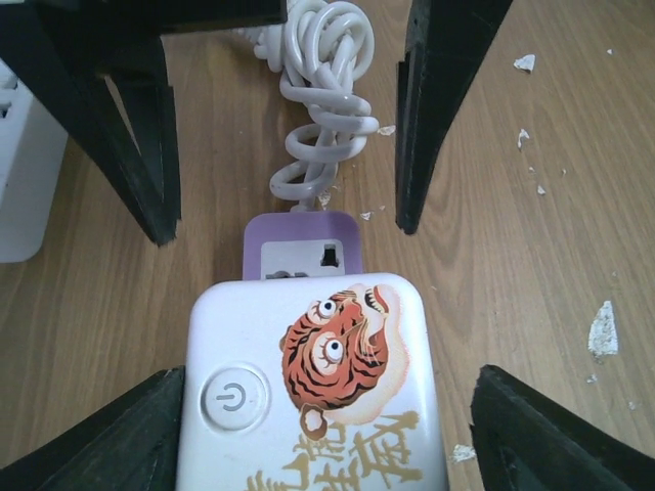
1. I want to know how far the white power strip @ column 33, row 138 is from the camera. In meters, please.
around 0.198 m
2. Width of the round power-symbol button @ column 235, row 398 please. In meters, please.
around 0.013 m
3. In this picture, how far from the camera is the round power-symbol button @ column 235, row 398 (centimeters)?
around 8.4 cm
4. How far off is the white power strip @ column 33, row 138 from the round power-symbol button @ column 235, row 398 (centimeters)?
around 19.2 cm
